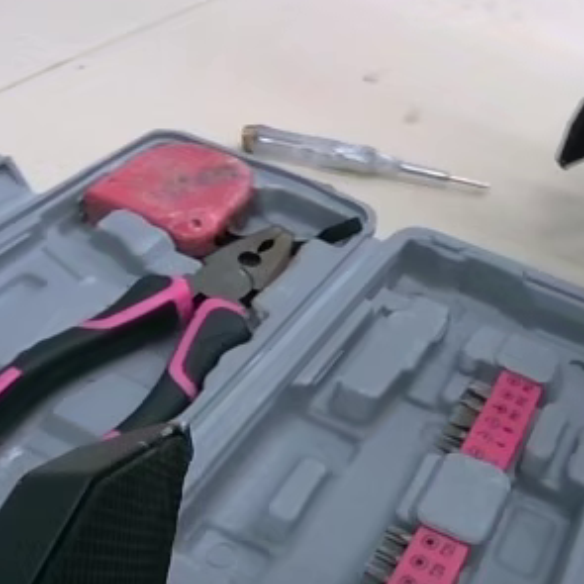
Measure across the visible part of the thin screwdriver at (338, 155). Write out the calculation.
Physical span ≈ 12.2 cm
Edges: (243, 137), (488, 185)
Span in the image = √((488 − 243)² + (185 − 137)²) = 250 px
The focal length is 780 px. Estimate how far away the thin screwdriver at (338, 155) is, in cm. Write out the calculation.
Depth = focal length × physical span / span in the image = 780 × 12.2 / 250 = 38.1 cm
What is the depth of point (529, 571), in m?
0.22
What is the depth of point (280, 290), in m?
0.29
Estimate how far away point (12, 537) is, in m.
0.07
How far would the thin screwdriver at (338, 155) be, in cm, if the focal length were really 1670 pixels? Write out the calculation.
Depth = focal length × physical span / span in the image = 1670 × 12.2 / 250 = 81.5 cm
